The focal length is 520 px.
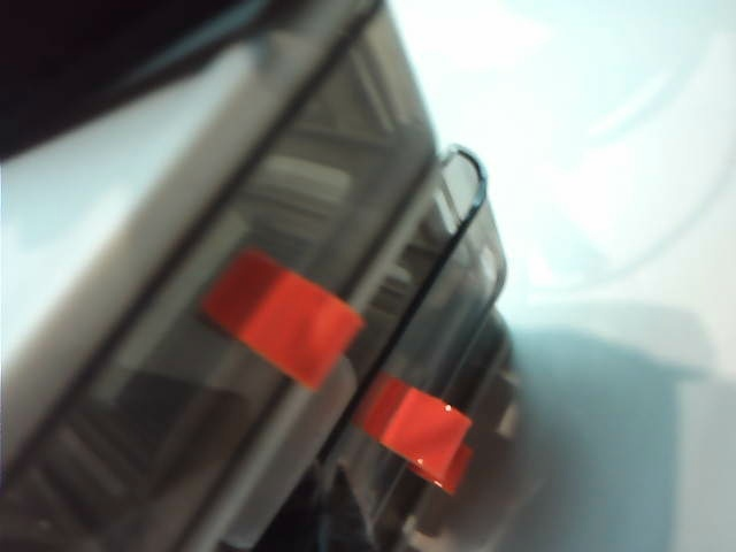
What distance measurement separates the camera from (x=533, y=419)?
190 mm

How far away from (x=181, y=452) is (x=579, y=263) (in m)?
0.18

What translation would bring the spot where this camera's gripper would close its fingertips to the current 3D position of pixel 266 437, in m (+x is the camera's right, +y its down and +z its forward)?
(-0.011, -0.009, 0.001)

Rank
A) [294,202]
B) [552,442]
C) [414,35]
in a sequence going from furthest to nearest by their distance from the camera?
[414,35] → [552,442] → [294,202]

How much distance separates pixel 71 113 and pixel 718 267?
20.8cm

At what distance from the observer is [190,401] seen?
84 millimetres

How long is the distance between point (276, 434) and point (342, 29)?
0.07 meters

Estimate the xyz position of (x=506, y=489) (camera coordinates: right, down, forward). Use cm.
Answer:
(4.4, 7.3, 18.1)

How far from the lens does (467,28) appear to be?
12.87 inches

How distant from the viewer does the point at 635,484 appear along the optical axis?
16.8 centimetres

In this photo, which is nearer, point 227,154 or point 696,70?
point 227,154

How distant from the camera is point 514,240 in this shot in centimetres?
23.3

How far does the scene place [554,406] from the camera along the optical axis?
0.19 m

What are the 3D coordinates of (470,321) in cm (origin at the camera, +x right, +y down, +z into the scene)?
(2.9, 1.4, 16.4)

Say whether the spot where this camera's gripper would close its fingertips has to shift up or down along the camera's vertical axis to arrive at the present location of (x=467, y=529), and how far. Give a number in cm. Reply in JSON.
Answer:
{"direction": "down", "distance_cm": 4.8}

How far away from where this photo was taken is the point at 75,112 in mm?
90

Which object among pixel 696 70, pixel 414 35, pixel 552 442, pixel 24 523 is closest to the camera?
pixel 24 523

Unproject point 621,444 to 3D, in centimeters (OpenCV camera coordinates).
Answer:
(8.1, 5.6, 17.5)

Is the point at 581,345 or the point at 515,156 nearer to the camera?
the point at 581,345

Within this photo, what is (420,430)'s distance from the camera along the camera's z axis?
129 mm

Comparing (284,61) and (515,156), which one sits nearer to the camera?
(284,61)

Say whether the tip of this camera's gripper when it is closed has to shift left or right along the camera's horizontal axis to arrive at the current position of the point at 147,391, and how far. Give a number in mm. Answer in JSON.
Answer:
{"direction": "left", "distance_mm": 25}

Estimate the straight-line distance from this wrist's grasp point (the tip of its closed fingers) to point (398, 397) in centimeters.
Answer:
3.9

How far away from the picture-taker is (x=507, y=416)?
0.19m

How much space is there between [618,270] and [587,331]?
0.03m

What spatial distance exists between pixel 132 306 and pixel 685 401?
17.5 cm

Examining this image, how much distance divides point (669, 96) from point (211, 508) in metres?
0.26
